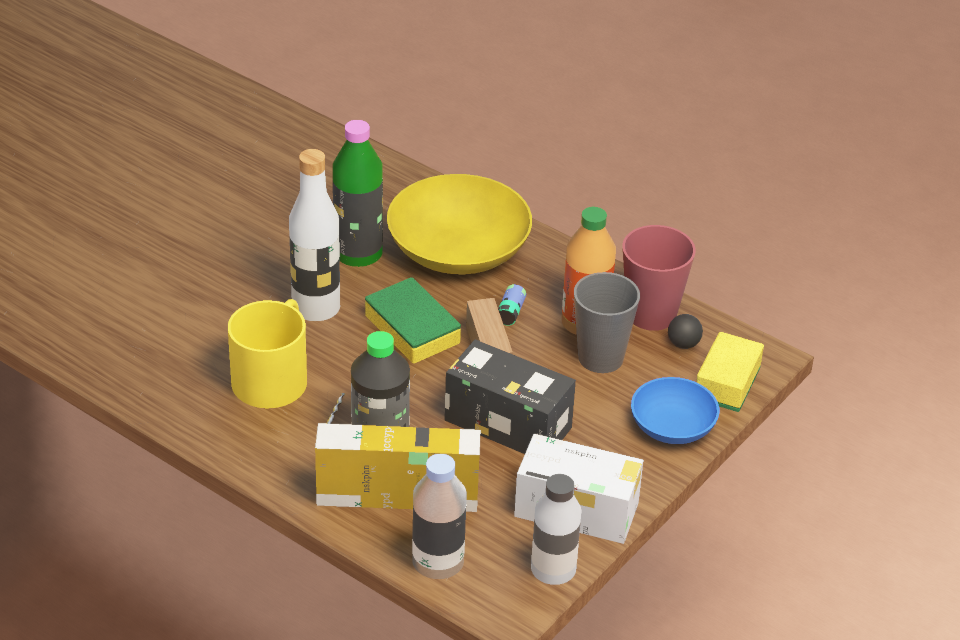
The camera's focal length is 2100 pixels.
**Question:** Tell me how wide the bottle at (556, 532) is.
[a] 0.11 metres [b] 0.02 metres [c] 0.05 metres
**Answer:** c

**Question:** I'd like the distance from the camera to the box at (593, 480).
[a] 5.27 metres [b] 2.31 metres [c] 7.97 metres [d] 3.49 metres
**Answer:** b

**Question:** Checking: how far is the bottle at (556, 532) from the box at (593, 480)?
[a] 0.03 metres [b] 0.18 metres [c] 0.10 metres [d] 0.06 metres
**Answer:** c

